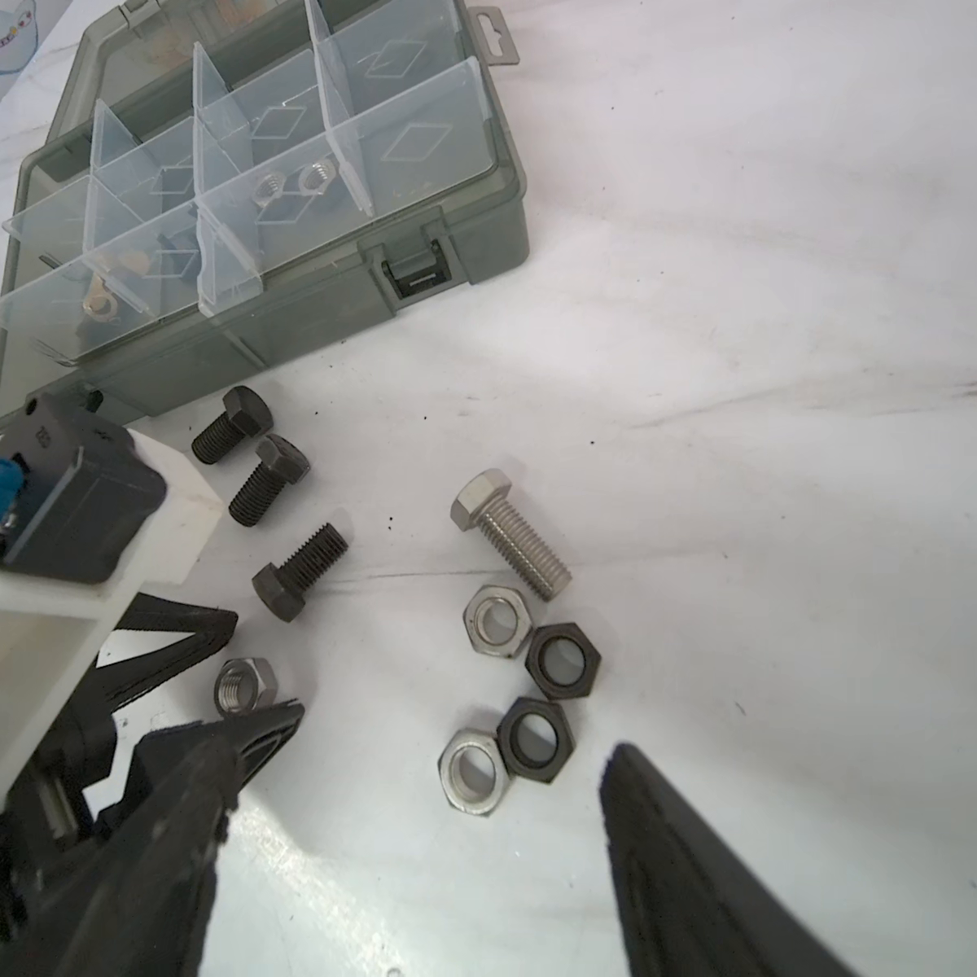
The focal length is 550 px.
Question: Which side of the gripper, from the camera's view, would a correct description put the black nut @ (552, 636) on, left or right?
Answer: right

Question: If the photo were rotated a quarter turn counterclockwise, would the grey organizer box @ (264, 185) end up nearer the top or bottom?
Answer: bottom

